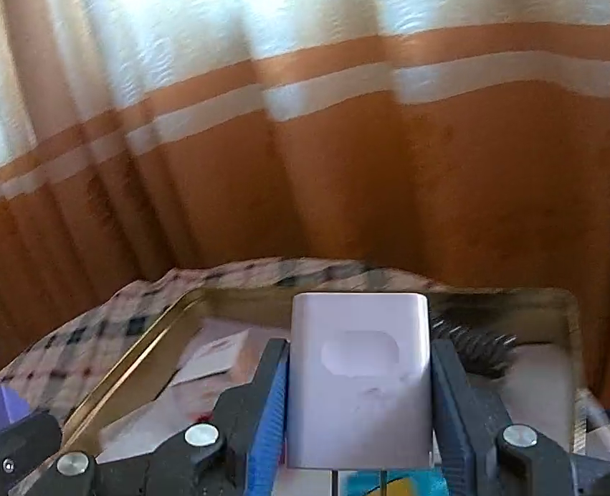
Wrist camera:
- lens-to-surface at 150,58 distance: 448 millimetres
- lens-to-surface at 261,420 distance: 83 millimetres
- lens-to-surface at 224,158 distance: 527 millimetres
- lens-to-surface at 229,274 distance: 444 millimetres
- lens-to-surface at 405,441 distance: 95 millimetres
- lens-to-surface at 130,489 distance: 68 millimetres
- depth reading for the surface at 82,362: 384 millimetres
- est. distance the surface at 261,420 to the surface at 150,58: 473 millimetres
